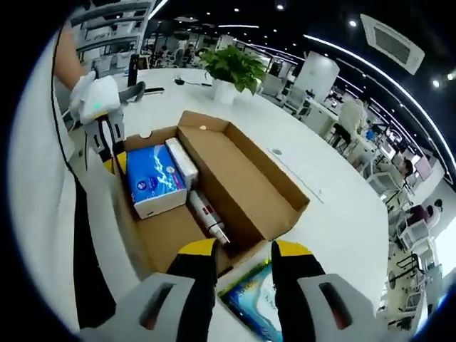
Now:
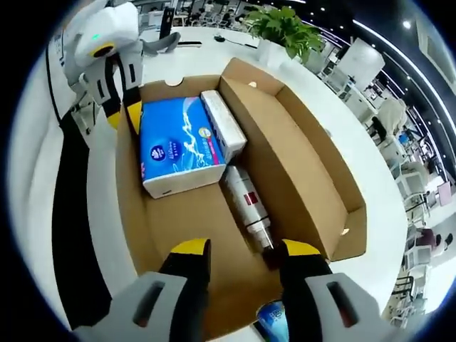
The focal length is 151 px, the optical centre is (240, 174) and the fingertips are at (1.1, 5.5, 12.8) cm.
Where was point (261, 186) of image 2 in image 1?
[213, 200]
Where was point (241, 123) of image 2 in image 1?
[193, 159]
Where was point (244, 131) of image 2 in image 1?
[196, 164]
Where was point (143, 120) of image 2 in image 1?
[128, 164]
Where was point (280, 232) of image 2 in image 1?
[232, 230]
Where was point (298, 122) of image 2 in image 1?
[242, 149]
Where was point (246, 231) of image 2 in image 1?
[209, 233]
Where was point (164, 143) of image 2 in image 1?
[145, 179]
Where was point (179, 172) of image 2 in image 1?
[157, 196]
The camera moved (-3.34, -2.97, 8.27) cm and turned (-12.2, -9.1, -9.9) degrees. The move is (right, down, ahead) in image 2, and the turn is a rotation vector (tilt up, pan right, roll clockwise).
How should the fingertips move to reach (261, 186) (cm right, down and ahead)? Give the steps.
In image 1: (213, 200)
Lens distortion: small
With the camera's turn undone = (213, 200) rotated by (12.2, 9.1, 9.9) degrees = (236, 165)
Disparity in x = 236 - 261 = -25 px
Pixels from centre = 236 - 240 = -4 px
Depth = (focal length * move right - pixels from centre * move ahead) / disparity = (151 * (-3.34) - (-4) * 8.27) / (-25) = (-504.34 - (-33.08)) / (-25) = -471.26 / (-25) = 18.9 cm
Right of the camera = (x - centre x) * depth / focal length = (261 - 240) * 18.9 / 151 = 2.6 cm
Down from the camera = (y - centre y) * depth / focal length = (186 - 174) * 18.9 / 151 = 1.5 cm
Offset = (right, down, depth) - fingertips = (2.6, 1.5, 18.9) - (1.1, 5.5, 12.8) = (1.5, -4.0, 6.1) cm
Would closing now pinch that exact spot? no
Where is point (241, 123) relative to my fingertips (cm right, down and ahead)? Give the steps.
In image 1: (193, 159)
Lens distortion: too large to triangulate
Depth ~ 18.9 cm
Right of the camera ~ 0.1 cm
Down from the camera ~ -6.6 cm
Offset = (right, down, depth) - fingertips = (0.1, -6.6, 18.9) - (1.1, 5.5, 12.8) = (-1.0, -12.1, 6.1) cm
Would closing now pinch that exact spot? no
